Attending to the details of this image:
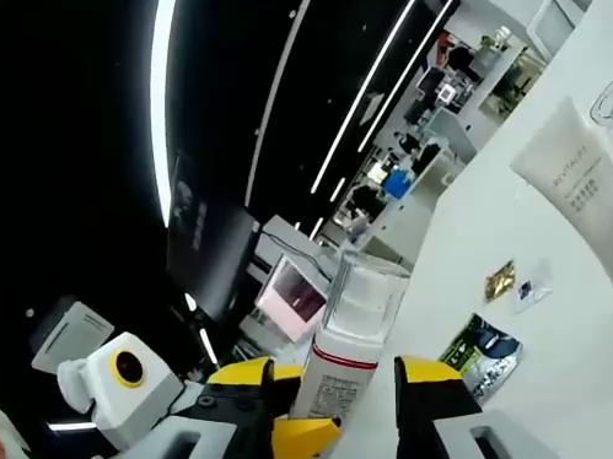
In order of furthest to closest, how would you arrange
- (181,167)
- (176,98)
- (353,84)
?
(353,84) > (176,98) > (181,167)

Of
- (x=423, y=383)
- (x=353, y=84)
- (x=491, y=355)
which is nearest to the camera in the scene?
(x=423, y=383)

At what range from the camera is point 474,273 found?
417mm

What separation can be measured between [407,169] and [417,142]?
9.192ft

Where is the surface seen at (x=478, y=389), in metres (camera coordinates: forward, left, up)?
(0.214, -0.200, -0.189)

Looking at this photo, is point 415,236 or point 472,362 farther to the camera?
point 415,236

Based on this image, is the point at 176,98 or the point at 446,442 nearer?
the point at 446,442

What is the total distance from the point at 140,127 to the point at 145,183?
59.8 centimetres

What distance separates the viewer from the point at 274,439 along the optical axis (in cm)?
8.4

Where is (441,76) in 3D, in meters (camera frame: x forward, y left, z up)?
(3.874, -2.483, 3.017)

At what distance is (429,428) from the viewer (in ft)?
0.165

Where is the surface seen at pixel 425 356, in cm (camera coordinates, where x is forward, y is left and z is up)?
(39.1, -21.0, -22.8)

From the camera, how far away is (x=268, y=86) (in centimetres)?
284.7

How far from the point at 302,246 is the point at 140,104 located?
12.433 feet

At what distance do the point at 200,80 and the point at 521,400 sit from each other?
9.544 ft

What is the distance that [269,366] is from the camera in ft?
0.327

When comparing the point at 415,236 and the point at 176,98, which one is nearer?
the point at 176,98

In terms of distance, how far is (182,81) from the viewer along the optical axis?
199.4 cm

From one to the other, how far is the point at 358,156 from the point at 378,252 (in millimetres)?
2647

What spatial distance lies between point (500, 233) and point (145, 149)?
2.594 metres

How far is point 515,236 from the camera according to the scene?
0.347 meters

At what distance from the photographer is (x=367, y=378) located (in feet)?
0.296

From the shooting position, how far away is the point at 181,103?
216.3 centimetres
